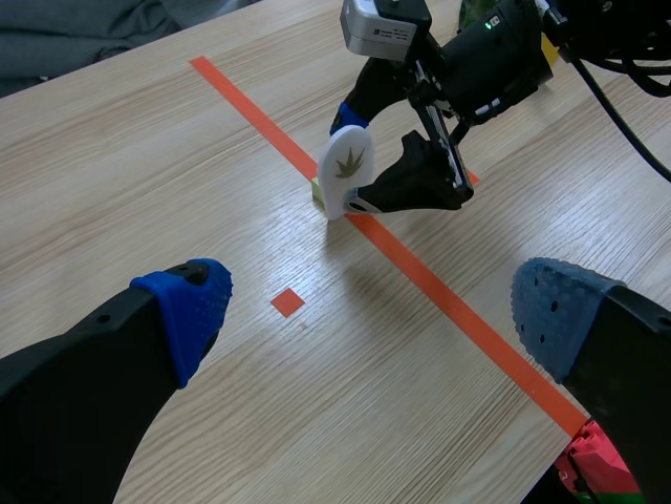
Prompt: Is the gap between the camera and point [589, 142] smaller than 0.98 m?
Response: yes

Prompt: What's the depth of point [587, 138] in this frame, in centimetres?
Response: about 43.8 cm

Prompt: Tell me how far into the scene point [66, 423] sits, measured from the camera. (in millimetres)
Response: about 66 mm

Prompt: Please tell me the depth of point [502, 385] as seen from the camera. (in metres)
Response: about 0.304 m

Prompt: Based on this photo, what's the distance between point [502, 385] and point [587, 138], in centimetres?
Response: about 29.9 cm

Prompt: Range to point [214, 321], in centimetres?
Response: about 10.9 cm

